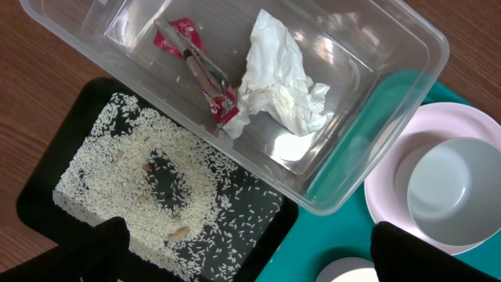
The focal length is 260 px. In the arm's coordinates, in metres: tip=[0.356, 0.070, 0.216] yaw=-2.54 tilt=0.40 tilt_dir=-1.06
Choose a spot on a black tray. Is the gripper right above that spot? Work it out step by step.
Black tray: at (42, 215)
Spot straight below the gripper: (244, 173)
Offset right in the image ≈ -0.249 m
Offset up in the image ≈ -0.073 m
Image right, in the arm's axes = (cos(yaw), sin(yaw)) = (cos(-2.54), sin(-2.54)) = (-0.824, -0.566)
Image up, in the arm's axes = (-sin(yaw), cos(yaw)) = (0.566, -0.824)
Move = offset right × image right + offset up × image up = -0.249 × (-0.824, -0.566) + (-0.073) × (0.566, -0.824) = (0.164, 0.201) m
New position = tip + move = (0.356, 0.070) + (0.164, 0.201) = (0.520, 0.271) m
Length of the move = √(0.164² + 0.201²) = 0.259 m
Lined up (within 0.02 m)? 0.259 ≥ 0.02, so no
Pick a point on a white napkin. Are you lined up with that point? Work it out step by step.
White napkin: at (277, 90)
Spot straight below the gripper: (244, 173)
Offset right in the image ≈ 0.034 m
Offset up in the image ≈ 0.077 m
Image right, in the arm's axes = (cos(yaw), sin(yaw)) = (cos(-2.54), sin(-2.54)) = (-0.824, -0.566)
Image up, in the arm's axes = (-sin(yaw), cos(yaw)) = (0.566, -0.824)
Move = offset right × image right + offset up × image up = 0.034 × (-0.824, -0.566) + 0.077 × (0.566, -0.824) = (0.016, -0.083) m
New position = tip + move = (0.356, 0.070) + (0.016, -0.083) = (0.372, -0.013) m
Length of the move = √(0.016² + (-0.083)²) = 0.085 m
Lined up (within 0.02 m)? 0.085 ≥ 0.02, so no
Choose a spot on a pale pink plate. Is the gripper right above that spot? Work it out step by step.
Pale pink plate: at (444, 121)
Spot straight below the gripper: (244, 173)
Offset right in the image ≈ 0.243 m
Offset up in the image ≈ 0.049 m
Image right, in the arm's axes = (cos(yaw), sin(yaw)) = (cos(-2.54), sin(-2.54)) = (-0.824, -0.566)
Image up, in the arm's axes = (-sin(yaw), cos(yaw)) = (0.566, -0.824)
Move = offset right × image right + offset up × image up = 0.243 × (-0.824, -0.566) + 0.049 × (0.566, -0.824) = (-0.172, -0.178) m
New position = tip + move = (0.356, 0.070) + (-0.172, -0.178) = (0.184, -0.108) m
Length of the move = √((-0.172)² + (-0.178)²) = 0.248 m
Lined up (within 0.02 m)? 0.248 ≥ 0.02, so no
